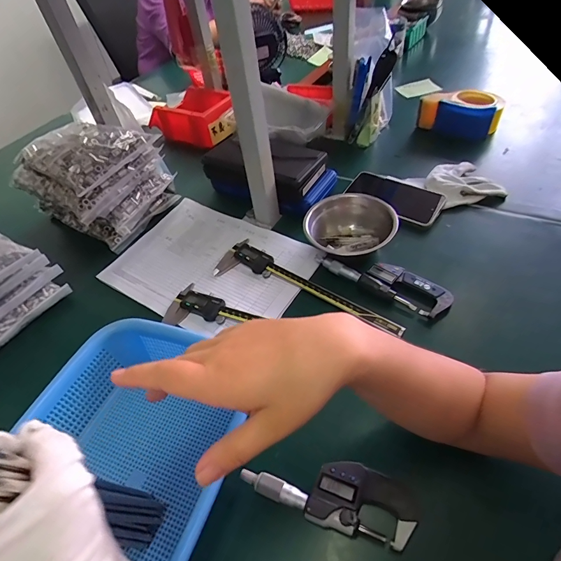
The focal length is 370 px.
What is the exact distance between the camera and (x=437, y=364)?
0.28 meters

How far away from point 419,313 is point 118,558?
1.229 feet

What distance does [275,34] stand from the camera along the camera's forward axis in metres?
0.83

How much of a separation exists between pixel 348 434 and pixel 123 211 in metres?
0.47

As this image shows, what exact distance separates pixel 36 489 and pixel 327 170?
551 millimetres

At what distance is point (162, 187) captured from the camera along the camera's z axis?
0.62 metres

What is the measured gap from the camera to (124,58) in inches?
53.20

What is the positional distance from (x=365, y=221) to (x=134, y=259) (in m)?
0.37

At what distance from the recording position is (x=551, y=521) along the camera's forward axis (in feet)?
1.17

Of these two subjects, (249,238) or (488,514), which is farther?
(249,238)

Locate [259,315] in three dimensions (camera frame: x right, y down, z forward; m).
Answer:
(-0.028, 0.046, 0.486)

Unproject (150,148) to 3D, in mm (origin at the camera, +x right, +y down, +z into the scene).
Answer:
(-214, -216, 600)

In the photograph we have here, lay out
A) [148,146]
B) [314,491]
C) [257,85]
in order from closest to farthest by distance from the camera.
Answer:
[314,491]
[257,85]
[148,146]

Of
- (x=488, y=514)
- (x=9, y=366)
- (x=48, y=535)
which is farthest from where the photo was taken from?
(x=9, y=366)

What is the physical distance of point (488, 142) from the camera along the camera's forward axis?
0.67 meters

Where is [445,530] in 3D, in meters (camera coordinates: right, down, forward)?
(0.172, 0.260, 0.379)

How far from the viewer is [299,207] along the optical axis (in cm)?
58.4

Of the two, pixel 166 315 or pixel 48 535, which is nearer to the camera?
pixel 48 535

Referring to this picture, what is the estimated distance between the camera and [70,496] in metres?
0.19

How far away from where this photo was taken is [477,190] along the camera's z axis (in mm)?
560

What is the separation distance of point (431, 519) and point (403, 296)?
24.4 cm

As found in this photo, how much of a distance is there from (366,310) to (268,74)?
678 mm

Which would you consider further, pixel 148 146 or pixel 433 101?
pixel 433 101
